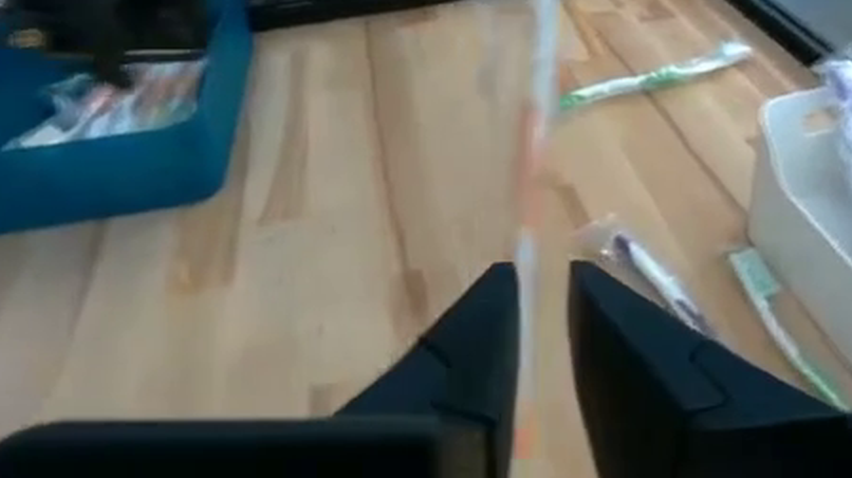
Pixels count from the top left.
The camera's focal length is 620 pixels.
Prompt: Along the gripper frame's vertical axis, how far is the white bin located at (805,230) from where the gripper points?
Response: You'd move 71 millimetres down.

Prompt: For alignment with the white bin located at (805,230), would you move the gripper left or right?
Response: Right, no doubt.

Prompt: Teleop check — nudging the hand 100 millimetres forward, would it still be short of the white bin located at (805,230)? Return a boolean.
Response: True

